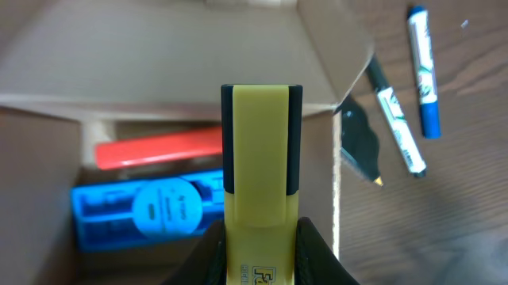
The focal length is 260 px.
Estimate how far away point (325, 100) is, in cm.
15.3
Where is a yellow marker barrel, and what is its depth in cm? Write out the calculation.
Pixel: (262, 107)
Endpoints: (224, 184), (298, 184)
Size in the image = 298 - 224 = 74 px
Physical size ≈ 2.2 cm
Distance = focal length · physical size / size in the image = 260 · 2.2 / 74 = 7.7 cm
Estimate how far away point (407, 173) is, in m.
0.278
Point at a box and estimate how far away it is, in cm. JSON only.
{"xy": [112, 62], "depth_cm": 14.9}
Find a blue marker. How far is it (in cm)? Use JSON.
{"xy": [418, 14], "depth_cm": 26.0}
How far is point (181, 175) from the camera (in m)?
0.210
